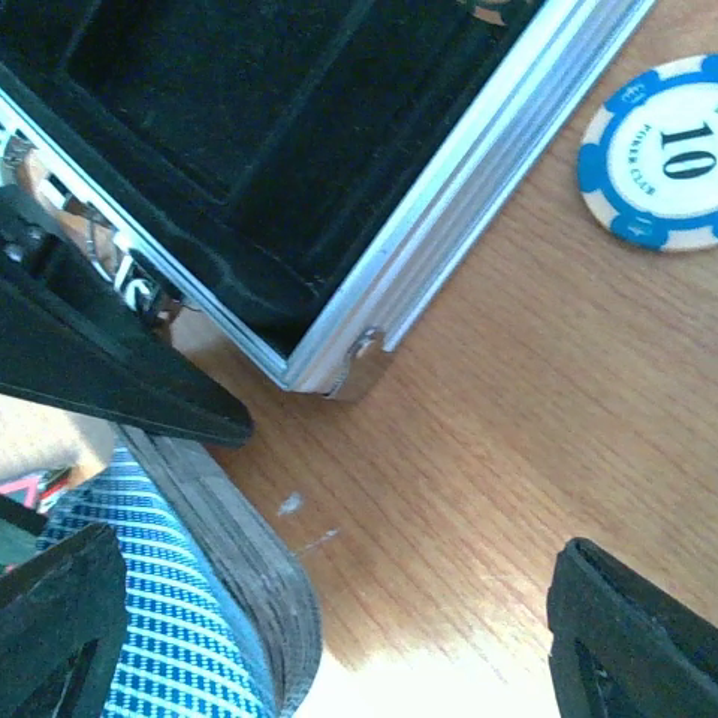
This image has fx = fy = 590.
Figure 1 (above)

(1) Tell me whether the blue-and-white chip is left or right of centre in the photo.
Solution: Right.
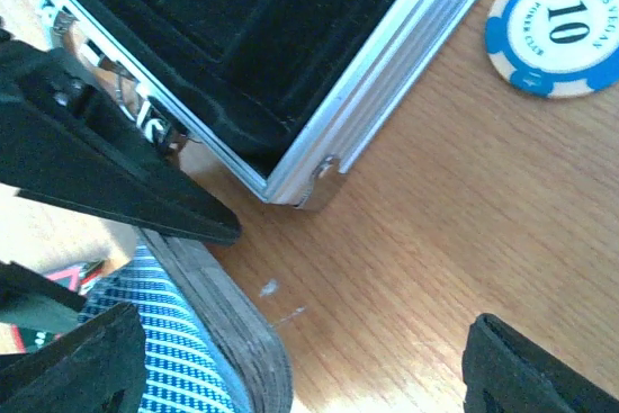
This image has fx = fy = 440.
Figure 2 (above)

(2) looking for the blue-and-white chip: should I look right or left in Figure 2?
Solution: Right.
